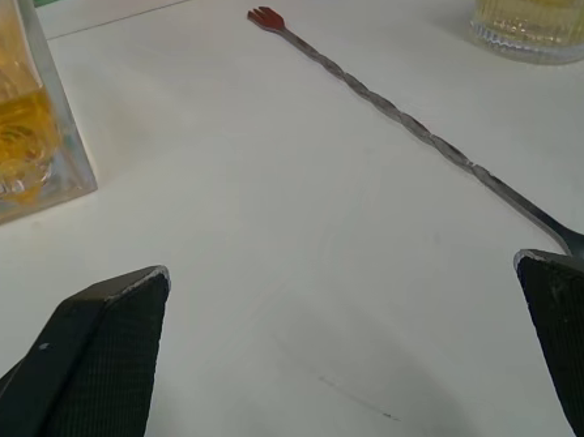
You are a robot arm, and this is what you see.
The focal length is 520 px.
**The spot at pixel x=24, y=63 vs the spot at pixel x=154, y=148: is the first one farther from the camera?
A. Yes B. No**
B. No

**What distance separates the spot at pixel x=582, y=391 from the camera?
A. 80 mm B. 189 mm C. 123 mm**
A. 80 mm

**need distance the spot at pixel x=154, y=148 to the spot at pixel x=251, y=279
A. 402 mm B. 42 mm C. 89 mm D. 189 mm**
C. 89 mm

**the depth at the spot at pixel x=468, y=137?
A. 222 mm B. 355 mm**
A. 222 mm

